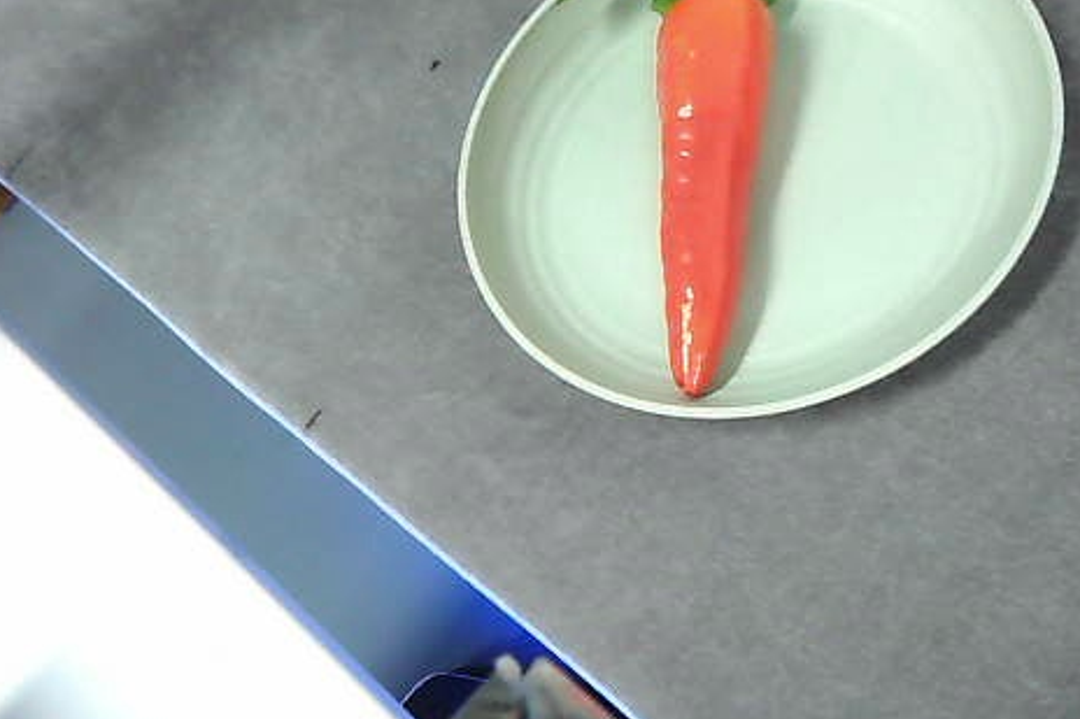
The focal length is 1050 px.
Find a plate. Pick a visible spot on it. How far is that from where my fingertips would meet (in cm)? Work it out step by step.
Where the fingertips would meet: at (525, 694), depth ≈ 13.4 cm
Plate: at (880, 196), depth ≈ 35.4 cm
Ahead = object depth - fingertip depth = 35.4 - 13.4 = 22.0 cm
Right of the fingertips ≈ 11.9 cm
Down from the fingertips ≈ -12.5 cm
Total distance = √(ahead² + right² + down²) = √(22.0² + 11.9² + (-12.5)²) = 28.0 cm
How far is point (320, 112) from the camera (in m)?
0.45
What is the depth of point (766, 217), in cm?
36.6
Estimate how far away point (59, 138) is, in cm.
48.7
